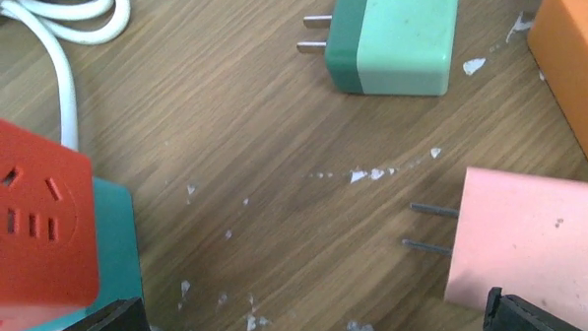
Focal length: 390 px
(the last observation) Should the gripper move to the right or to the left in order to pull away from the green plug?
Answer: left
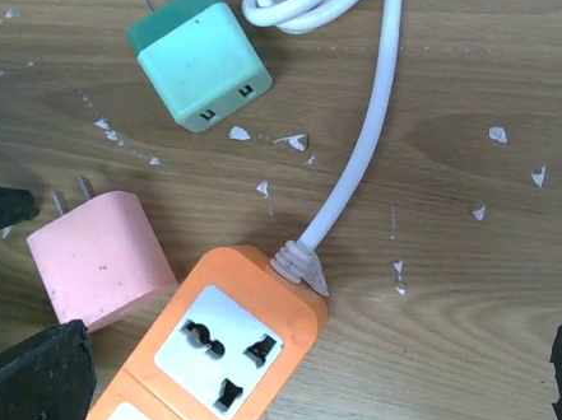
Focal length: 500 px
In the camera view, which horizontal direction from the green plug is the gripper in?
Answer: right
